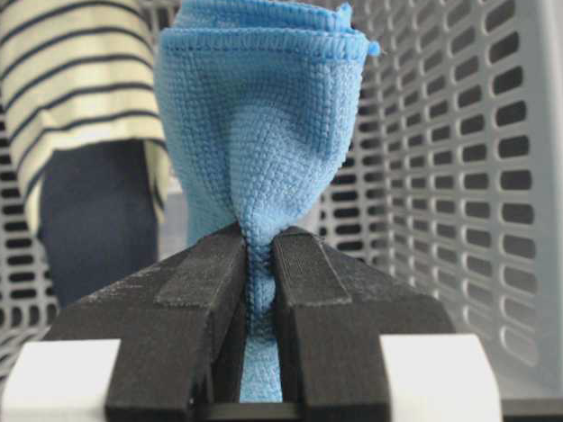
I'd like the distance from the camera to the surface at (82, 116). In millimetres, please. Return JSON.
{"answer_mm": 354}
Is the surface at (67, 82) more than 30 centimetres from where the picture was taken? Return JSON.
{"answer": true}
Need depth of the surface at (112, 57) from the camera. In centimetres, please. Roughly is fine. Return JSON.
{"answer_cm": 37}
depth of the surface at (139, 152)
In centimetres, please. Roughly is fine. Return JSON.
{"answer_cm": 38}
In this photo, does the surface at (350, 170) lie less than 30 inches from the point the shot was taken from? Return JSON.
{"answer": true}
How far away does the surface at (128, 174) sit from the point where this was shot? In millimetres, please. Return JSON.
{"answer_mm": 374}
